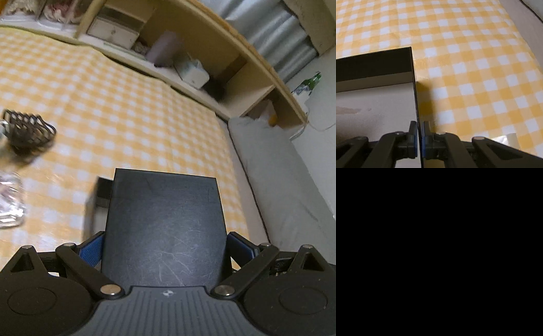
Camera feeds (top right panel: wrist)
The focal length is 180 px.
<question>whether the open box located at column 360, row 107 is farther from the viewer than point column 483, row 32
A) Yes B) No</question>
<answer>B</answer>
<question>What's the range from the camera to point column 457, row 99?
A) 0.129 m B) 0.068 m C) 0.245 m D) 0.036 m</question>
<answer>C</answer>
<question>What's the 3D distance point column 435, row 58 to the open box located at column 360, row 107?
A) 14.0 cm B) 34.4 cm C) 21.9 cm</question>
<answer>A</answer>
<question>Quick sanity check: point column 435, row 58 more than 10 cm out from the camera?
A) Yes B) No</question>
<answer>A</answer>
